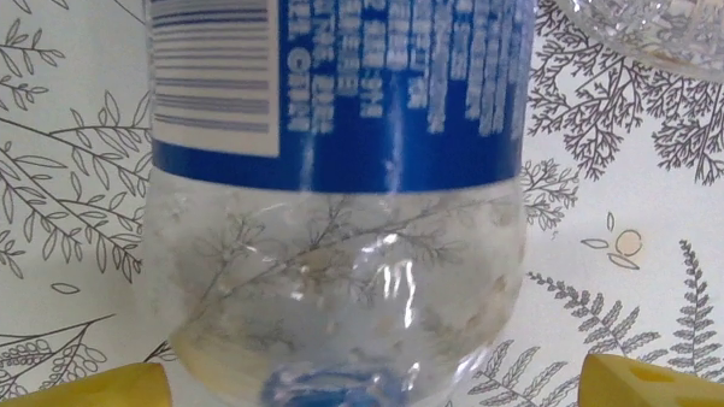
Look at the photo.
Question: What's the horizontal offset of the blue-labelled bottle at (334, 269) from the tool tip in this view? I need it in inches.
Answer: 0.2 to the left

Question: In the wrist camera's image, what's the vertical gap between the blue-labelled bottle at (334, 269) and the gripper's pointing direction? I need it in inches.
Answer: 1.3 up

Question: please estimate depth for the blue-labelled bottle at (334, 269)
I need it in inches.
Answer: 2.7

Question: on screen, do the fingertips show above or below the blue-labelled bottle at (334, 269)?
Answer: below

